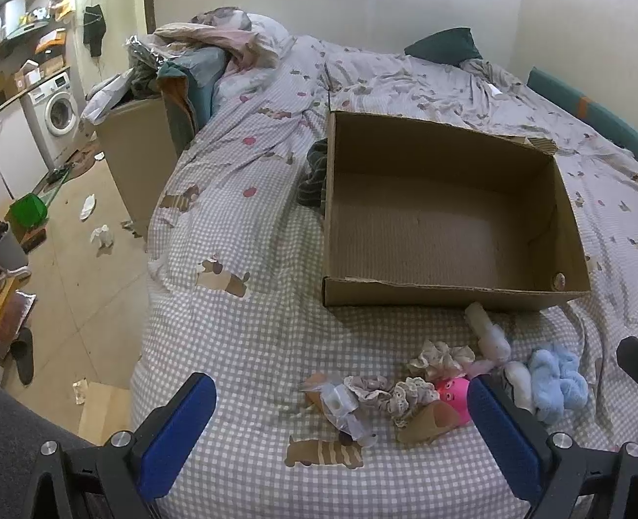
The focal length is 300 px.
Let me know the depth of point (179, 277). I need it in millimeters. 338
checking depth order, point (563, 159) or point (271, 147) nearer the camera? point (271, 147)
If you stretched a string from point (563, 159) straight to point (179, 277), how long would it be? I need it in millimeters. 976
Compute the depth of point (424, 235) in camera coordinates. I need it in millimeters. 344
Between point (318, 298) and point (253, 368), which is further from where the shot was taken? point (318, 298)
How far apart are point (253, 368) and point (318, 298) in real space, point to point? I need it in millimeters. 100
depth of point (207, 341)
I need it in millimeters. 270
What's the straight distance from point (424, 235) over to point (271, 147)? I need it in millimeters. 341
